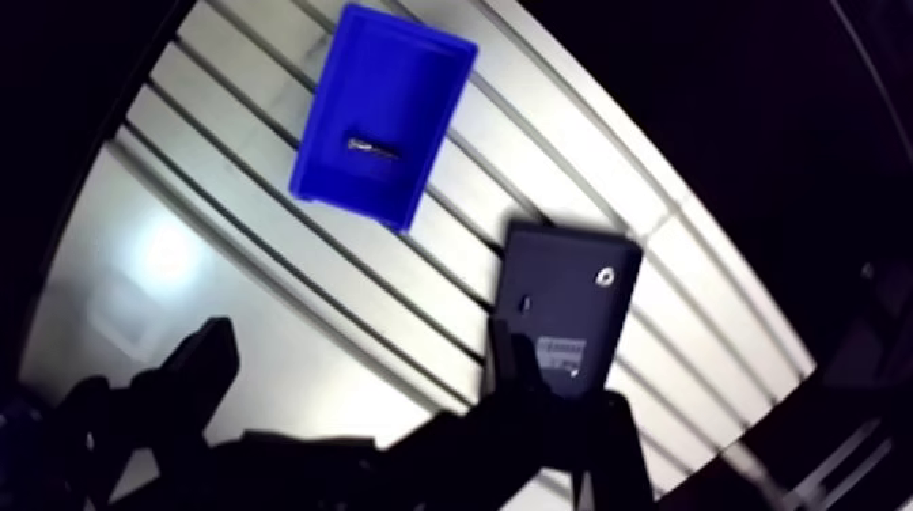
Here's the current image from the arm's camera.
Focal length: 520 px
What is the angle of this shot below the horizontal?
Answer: 69°.
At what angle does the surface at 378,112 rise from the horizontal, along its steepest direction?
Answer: 2°.
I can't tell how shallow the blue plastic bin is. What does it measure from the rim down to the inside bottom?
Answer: 73mm.
